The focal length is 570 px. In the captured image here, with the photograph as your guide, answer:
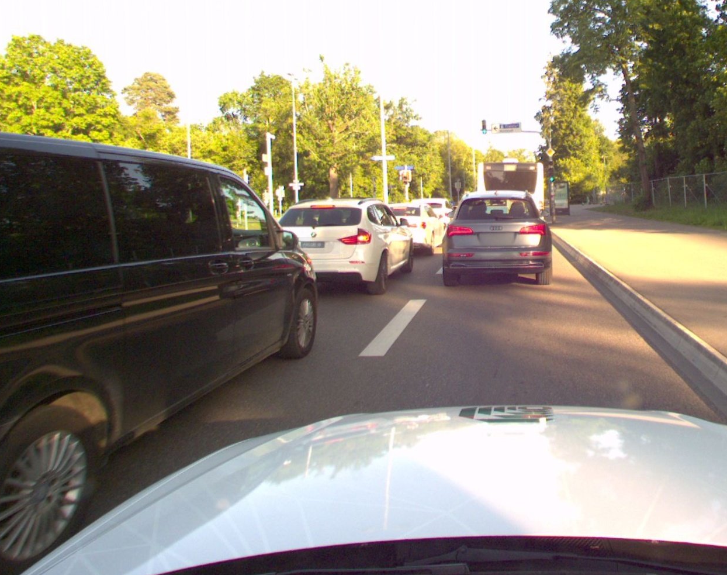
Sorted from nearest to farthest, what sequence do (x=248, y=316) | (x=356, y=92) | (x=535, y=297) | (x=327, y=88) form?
(x=248, y=316)
(x=535, y=297)
(x=356, y=92)
(x=327, y=88)

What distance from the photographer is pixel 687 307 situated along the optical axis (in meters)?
6.09

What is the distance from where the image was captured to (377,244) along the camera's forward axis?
29.8 feet

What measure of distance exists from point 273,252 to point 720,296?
5.30m

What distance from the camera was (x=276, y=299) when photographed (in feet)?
17.1

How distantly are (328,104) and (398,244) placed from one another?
185 ft

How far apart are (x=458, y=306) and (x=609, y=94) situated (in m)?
33.6

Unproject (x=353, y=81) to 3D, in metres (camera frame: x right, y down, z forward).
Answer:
(-0.97, -21.84, 60.44)

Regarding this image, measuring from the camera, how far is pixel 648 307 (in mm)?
6440

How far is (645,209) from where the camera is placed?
30.6m

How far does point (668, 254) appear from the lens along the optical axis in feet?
35.1

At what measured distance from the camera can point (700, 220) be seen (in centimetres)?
1824

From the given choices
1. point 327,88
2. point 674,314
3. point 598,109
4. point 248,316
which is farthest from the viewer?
point 327,88

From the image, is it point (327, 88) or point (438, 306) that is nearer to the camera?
point (438, 306)

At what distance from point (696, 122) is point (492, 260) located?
25.1 meters

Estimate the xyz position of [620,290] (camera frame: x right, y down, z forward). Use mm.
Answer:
(3853, 110, 8051)

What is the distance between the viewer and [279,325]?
5.39m

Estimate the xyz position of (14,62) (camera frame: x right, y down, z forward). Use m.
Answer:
(-36.41, -24.29, 68.17)

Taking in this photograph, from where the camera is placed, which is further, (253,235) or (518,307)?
(518,307)

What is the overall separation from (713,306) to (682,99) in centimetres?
3034

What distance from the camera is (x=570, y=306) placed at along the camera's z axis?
7506 millimetres

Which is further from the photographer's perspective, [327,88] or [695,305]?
[327,88]

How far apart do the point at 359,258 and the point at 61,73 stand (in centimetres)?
7153
